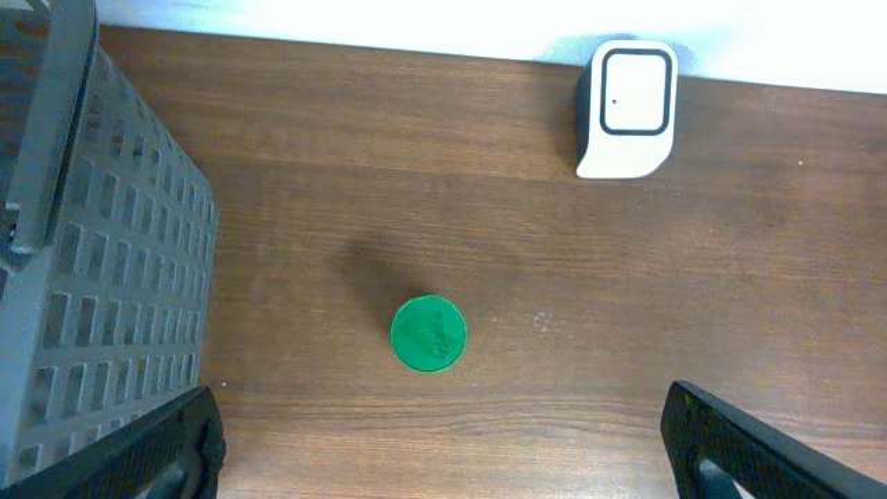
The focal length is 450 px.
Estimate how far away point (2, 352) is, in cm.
18.7
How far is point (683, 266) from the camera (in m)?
0.50
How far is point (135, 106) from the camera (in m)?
0.28
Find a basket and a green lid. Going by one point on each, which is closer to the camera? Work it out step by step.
Basket: pixel (108, 214), depth ≈ 25.4 cm
Green lid: pixel (430, 330), depth ≈ 38.4 cm
Compare the depths: 25.4 < 38.4
Answer: basket
